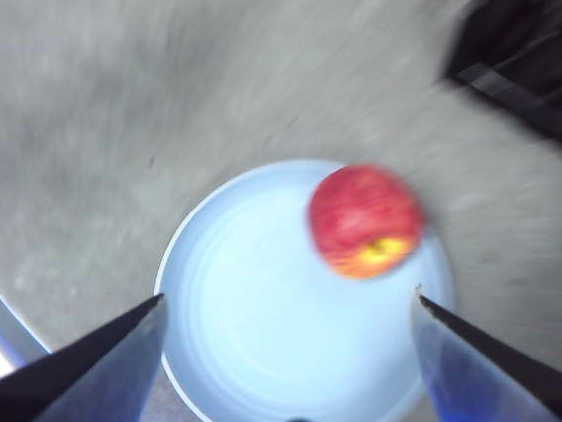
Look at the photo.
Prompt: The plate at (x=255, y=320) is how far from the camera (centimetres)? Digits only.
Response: 32.3

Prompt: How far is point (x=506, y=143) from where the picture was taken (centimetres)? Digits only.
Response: 35.7

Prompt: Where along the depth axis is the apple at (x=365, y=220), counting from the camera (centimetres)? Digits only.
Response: 25.8

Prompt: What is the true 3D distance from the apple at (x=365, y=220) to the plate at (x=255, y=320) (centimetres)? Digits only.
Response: 11.9

